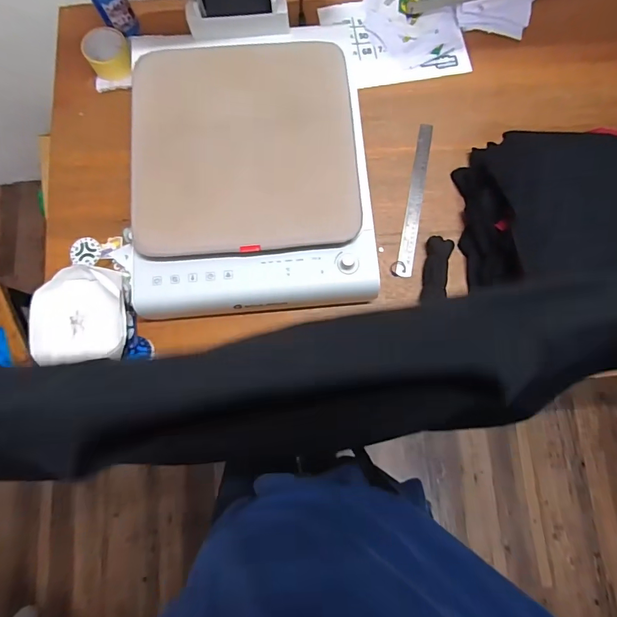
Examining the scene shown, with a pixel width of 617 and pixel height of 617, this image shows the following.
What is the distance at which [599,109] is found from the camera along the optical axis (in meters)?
0.820

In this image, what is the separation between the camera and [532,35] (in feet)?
2.830

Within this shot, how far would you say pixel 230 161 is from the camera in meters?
0.718

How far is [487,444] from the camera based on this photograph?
1458 millimetres

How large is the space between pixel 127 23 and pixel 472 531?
5.819 ft

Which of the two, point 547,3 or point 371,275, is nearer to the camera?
point 371,275

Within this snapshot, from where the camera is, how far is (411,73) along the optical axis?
2.765ft

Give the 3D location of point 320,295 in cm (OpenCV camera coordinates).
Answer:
(2.1, -2.3, 70.0)

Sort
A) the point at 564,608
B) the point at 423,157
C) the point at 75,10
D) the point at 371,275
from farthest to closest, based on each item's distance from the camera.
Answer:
the point at 564,608
the point at 75,10
the point at 423,157
the point at 371,275

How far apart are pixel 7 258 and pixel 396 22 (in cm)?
167.8

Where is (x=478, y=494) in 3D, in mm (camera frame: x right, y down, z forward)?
(606, 660, 1442)

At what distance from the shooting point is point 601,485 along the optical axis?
1459 millimetres

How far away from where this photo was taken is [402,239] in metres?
0.777

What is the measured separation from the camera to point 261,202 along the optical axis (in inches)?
28.20

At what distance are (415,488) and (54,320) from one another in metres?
0.672

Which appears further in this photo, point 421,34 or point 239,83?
point 421,34

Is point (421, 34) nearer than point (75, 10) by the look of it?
Yes

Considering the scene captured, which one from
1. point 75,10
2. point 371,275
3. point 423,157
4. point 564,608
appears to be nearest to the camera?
point 371,275

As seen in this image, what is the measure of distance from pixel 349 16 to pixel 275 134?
38.5cm

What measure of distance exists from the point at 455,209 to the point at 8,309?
3.586 ft

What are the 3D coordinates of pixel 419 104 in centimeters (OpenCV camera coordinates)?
(22.4, -40.9, 79.6)

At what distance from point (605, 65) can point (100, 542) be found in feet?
6.541

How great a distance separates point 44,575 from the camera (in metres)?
1.455
